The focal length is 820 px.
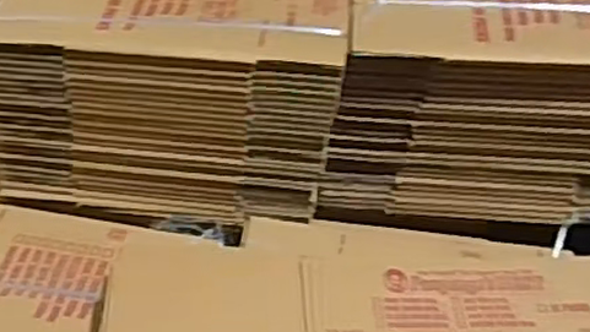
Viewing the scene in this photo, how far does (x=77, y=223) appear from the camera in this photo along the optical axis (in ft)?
2.569

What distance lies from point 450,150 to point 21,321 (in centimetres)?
41.5

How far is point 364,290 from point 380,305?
18 millimetres

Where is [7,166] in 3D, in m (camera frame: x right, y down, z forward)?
(-0.279, 0.000, 0.775)

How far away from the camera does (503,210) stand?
2.625 feet

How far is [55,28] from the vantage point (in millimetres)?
693

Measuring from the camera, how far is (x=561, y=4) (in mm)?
720

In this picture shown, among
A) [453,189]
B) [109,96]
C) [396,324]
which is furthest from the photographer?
[453,189]

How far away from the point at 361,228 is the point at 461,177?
10.5 cm

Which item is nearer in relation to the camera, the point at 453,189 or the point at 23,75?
the point at 23,75

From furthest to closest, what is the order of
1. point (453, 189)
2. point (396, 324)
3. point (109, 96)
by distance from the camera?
1. point (453, 189)
2. point (109, 96)
3. point (396, 324)

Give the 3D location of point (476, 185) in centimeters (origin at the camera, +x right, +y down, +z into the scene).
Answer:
(16.9, 1.9, 78.6)

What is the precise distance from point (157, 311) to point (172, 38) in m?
0.231

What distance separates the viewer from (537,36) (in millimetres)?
691

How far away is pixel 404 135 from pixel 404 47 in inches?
3.67

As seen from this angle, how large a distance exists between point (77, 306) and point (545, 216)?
0.441 meters

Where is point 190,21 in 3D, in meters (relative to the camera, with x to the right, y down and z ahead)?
(-0.090, -0.125, 0.707)

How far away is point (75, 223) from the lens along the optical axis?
783mm

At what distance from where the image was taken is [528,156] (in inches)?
29.77

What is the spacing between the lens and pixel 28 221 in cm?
78.4

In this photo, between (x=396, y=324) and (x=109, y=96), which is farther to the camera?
(x=109, y=96)

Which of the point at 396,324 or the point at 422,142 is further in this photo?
the point at 422,142

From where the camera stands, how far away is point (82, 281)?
28.97 inches
